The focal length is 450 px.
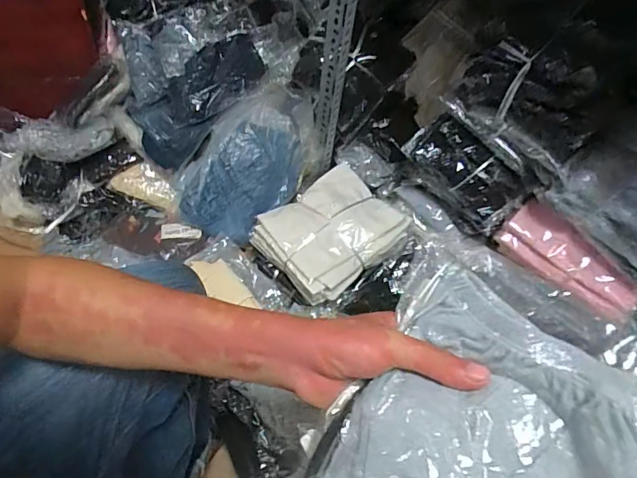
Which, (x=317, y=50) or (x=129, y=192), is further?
(x=129, y=192)

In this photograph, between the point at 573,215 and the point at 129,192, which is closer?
the point at 573,215

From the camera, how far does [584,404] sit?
0.963 ft

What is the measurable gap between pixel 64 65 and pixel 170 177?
0.477 meters

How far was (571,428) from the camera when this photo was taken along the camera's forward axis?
297mm

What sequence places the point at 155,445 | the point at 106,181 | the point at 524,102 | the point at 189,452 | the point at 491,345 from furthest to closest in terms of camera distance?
the point at 106,181 > the point at 524,102 > the point at 189,452 > the point at 155,445 > the point at 491,345

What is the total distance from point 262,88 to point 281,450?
28.80 inches

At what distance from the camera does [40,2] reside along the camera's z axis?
99.3cm

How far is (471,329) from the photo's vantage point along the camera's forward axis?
0.343 meters

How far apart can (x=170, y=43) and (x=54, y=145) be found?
14.61 inches

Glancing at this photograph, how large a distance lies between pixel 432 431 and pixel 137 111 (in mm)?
927

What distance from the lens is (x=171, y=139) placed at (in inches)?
38.54

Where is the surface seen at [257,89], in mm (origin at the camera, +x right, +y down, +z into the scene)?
(-143, -344, 1005)

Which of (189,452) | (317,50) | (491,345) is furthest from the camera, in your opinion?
(317,50)

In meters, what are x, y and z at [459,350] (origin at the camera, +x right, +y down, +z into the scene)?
(0.099, 0.079, 0.345)

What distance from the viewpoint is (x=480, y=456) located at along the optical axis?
0.301m

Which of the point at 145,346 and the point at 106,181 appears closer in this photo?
the point at 145,346

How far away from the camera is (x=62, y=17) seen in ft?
3.389

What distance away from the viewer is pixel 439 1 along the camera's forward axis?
977 millimetres

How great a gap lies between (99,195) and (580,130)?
96.4 cm

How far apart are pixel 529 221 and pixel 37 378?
81.7 centimetres

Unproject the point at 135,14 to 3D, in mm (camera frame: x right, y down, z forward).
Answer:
(-463, -572, 1061)

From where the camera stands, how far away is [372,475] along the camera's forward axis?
0.318 meters
